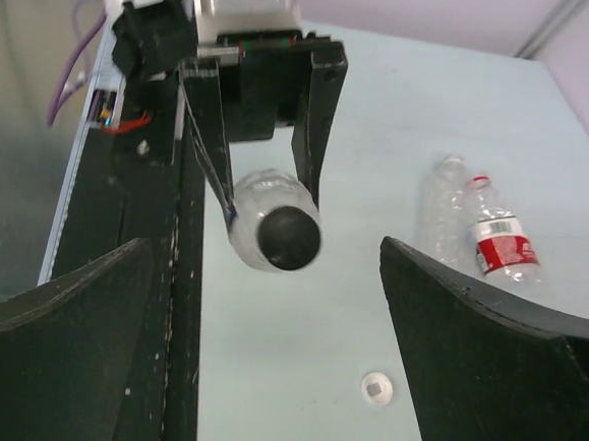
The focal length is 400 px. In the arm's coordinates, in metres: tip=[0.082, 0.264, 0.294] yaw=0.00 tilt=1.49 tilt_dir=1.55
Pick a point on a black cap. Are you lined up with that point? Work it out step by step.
Black cap: at (289, 238)
Where the gripper would land if lowered straight down: (203, 381)
Error right in the picture: about 0.018 m
Error up in the picture: about 0.020 m
Picture right, in the arm's axes = (cos(yaw), sin(yaw)) = (cos(0.00), sin(0.00)) = (1.000, 0.000)
Picture up, in the arm's axes = (-sin(yaw), cos(yaw)) = (0.000, 1.000)
Move = error right * picture right + error up * picture up = 0.018 * (1.000, 0.000) + 0.020 * (0.000, 1.000) = (0.018, 0.020) m
Goal = tip + move = (0.082, 0.264) + (0.018, 0.020) = (0.100, 0.284) m
Length of the move = sqrt(0.018^2 + 0.020^2) = 0.027 m
Lined up (within 0.02 m)? 0.027 >= 0.02, so no
